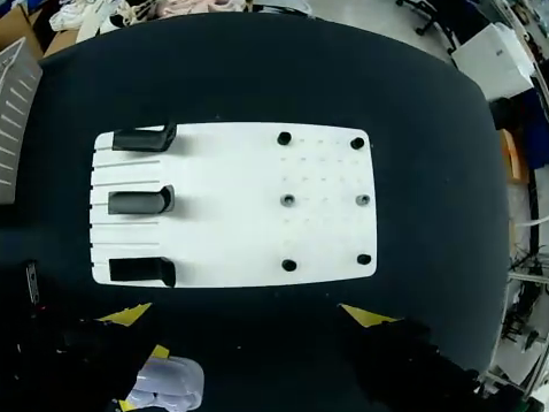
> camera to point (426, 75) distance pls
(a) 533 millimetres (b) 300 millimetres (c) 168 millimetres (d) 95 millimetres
(b)
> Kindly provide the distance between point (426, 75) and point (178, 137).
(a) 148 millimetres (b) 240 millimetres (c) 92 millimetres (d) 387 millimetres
(d)
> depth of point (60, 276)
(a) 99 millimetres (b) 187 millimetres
(b)
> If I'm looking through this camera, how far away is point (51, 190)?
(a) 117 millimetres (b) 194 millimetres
(b)
